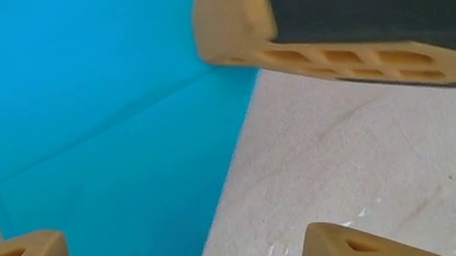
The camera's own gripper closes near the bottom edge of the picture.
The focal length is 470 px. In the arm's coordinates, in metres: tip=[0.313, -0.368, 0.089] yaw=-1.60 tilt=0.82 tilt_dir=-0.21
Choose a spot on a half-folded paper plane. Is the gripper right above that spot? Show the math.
Half-folded paper plane: at (88, 30)
Going straight down, the gripper lands at: (150, 244)
Error right in the image: about -0.023 m
Error up in the image: about 0.066 m
Image right, in the arm's axes = (cos(yaw), sin(yaw)) = (cos(-1.60), sin(-1.60)) = (-0.029, -1.000)
Image up, in the arm's axes = (-sin(yaw), cos(yaw)) = (1.000, -0.029)
Move = error right * image right + error up * image up = -0.023 * (-0.029, -1.000) + 0.066 * (1.000, -0.029) = (0.067, 0.021) m
New position = tip + move = (0.313, -0.368) + (0.067, 0.021) = (0.380, -0.347) m
Length of the move = sqrt(0.067^2 + 0.021^2) = 0.070 m
Lined up (within 0.02 m)? 0.070 >= 0.02, so no
